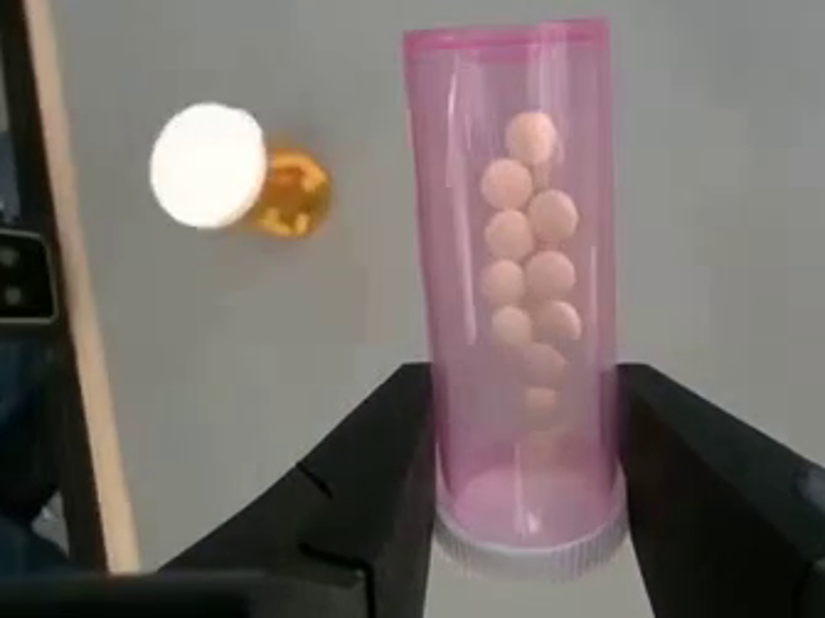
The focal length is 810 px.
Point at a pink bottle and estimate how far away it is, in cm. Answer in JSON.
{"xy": [508, 82], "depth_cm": 8.3}
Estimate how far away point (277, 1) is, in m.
0.360
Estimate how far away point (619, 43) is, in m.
0.313
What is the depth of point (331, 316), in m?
0.339
